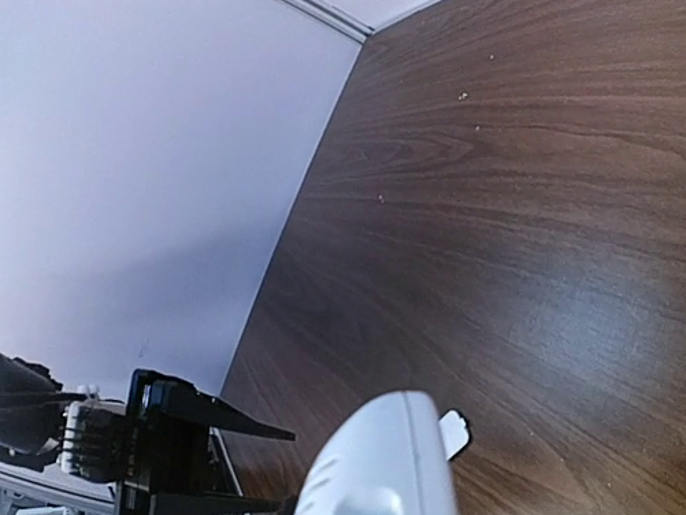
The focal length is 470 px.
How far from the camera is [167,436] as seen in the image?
0.840ft

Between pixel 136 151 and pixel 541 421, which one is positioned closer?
pixel 541 421

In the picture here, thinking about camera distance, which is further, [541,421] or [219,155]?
[219,155]

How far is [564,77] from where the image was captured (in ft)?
1.022

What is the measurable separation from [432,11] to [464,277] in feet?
1.345

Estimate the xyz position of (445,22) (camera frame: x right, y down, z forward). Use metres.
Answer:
(0.125, -0.289, 0.512)

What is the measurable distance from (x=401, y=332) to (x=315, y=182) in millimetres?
364

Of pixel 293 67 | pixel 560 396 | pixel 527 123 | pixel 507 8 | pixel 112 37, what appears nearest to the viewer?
pixel 560 396

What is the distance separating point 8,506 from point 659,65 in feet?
4.775

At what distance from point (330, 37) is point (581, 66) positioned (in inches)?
22.98

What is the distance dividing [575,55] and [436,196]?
0.175 meters

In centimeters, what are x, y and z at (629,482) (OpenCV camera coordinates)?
(13.9, 10.8, 17.7)

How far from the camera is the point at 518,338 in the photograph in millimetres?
276

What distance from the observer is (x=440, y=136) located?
0.437 metres

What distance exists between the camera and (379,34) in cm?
69.7

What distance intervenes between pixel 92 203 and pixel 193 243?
0.600ft

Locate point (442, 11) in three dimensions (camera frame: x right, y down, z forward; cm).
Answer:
(12.7, -31.7, 53.2)

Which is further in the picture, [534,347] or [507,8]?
[507,8]

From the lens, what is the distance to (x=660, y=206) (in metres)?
0.215

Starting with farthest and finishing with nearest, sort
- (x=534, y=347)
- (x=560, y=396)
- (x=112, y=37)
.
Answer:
(x=112, y=37)
(x=534, y=347)
(x=560, y=396)

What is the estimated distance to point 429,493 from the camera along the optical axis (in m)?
0.065

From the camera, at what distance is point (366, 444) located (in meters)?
0.075

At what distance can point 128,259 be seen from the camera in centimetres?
70.5
